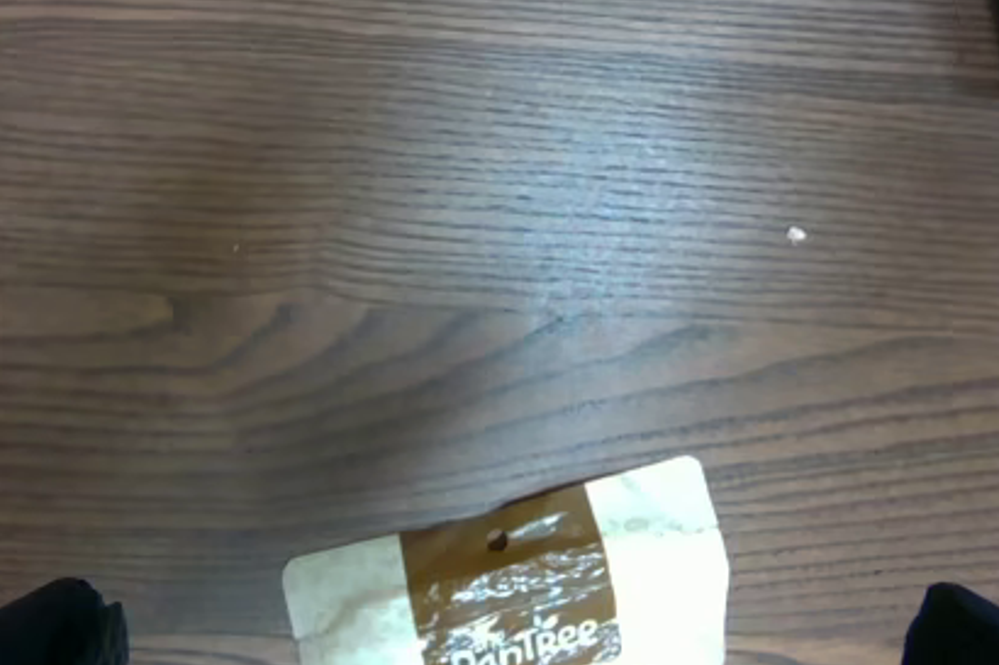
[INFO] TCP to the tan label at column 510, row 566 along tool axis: 14.2 centimetres.
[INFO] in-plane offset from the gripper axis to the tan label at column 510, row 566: Right 0.9 centimetres, down 11.6 centimetres.
